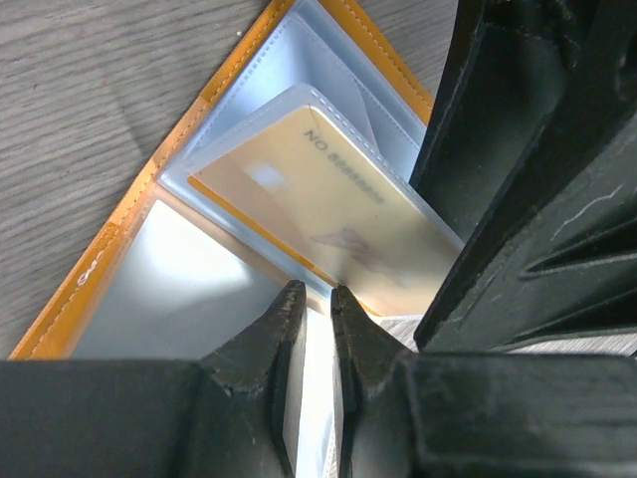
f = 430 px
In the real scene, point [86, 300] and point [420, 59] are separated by 13.8 centimetres, point to point.
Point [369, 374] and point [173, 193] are 8.0 centimetres apart.
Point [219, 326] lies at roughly 13.1 centimetres from the camera.
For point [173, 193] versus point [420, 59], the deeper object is point [420, 59].
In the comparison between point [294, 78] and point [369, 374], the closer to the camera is point [369, 374].
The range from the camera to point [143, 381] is 3.3 centimetres.
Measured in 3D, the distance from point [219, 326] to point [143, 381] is 10.0 centimetres.
